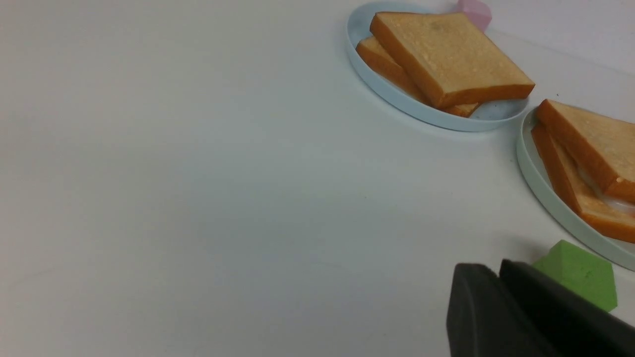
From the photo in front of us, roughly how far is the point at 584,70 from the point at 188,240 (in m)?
0.547

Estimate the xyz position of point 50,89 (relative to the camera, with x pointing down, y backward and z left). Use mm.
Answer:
(-59, -282, 169)

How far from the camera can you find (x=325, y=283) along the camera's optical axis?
24.8 centimetres

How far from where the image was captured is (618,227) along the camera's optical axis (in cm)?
33.9

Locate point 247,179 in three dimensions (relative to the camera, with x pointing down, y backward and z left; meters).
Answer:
(-0.003, -0.282, 0.046)

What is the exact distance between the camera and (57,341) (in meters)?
0.190

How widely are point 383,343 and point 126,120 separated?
20.4 cm

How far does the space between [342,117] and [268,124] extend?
64 mm

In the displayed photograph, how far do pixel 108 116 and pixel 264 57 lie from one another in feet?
0.469

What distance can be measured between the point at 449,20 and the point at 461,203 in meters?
0.215

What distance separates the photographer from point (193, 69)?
33.7 cm

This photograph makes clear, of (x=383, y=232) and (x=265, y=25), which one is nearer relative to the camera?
(x=383, y=232)

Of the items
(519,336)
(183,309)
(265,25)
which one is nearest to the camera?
(519,336)

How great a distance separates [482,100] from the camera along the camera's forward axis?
392 mm

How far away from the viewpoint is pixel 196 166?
0.276 meters

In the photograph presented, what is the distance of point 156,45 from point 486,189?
0.277m

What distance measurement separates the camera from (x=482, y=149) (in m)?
0.382

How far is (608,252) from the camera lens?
0.324 m

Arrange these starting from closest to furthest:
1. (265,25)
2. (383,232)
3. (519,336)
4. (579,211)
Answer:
(519,336)
(383,232)
(579,211)
(265,25)

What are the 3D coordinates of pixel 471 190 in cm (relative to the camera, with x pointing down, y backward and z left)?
(0.5, -34.1, -11.5)

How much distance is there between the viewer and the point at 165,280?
0.222 m

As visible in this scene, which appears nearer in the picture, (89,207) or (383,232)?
(89,207)

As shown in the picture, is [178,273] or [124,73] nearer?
[178,273]
